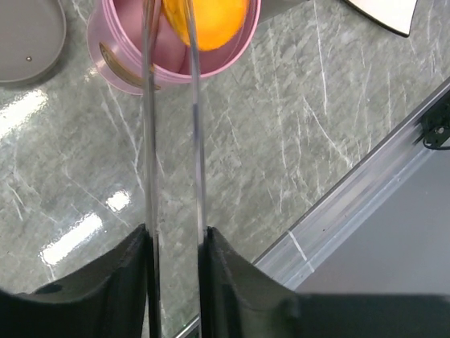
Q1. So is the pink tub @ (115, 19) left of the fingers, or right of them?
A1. Left, as far as I can tell.

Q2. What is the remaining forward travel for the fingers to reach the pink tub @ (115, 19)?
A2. Estimated 11.6 cm.

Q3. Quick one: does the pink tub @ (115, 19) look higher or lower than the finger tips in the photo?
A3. The pink tub @ (115, 19) is higher in the photo.

